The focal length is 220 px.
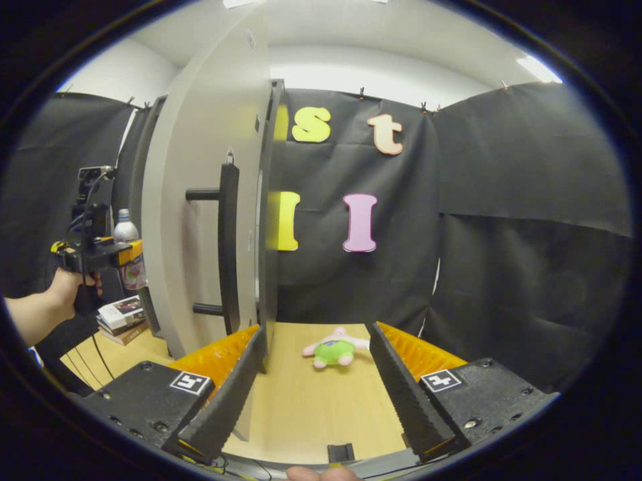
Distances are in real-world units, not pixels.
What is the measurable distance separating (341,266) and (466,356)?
81.2 cm

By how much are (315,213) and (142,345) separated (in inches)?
39.46

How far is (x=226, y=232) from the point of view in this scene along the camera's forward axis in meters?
0.123

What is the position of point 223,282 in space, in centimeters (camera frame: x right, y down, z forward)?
(-6.2, 3.1, 12.5)

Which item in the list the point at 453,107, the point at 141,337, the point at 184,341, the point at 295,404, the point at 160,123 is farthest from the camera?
the point at 453,107

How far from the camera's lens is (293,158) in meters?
1.025

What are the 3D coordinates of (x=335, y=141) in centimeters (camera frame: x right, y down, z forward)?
(8.2, -59.5, 103.5)

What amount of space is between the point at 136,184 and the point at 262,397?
714 mm

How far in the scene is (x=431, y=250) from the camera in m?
1.031

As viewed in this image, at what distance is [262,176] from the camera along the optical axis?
0.443m

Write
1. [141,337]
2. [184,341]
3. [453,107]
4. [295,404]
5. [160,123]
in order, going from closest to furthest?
[160,123], [184,341], [295,404], [141,337], [453,107]

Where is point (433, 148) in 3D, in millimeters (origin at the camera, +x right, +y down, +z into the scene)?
(654, -605, 1023)

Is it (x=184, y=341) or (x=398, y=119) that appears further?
(x=398, y=119)

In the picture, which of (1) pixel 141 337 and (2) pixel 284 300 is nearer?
(1) pixel 141 337

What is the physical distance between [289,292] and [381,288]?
18.39 inches

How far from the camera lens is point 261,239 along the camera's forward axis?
0.453 m

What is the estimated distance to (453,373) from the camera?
0.064m

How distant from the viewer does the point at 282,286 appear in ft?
3.387

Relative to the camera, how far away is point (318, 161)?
103.5 cm

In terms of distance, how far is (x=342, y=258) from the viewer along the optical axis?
1.041 m

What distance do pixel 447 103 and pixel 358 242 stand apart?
1.228 meters

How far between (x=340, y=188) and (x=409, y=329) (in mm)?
965

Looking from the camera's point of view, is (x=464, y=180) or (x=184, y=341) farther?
(x=464, y=180)
